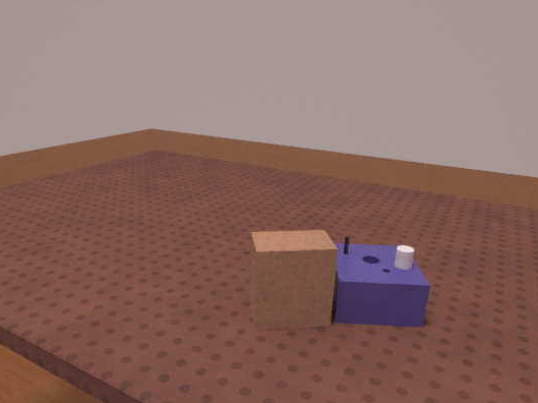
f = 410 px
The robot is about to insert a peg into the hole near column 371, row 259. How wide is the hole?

About 0.7 inches

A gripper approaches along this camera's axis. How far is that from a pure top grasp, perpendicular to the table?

About 71 deg

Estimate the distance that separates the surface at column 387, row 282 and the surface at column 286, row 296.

About 4.0 inches

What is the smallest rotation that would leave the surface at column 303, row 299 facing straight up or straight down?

About 90 deg

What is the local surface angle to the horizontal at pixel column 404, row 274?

About 1 deg

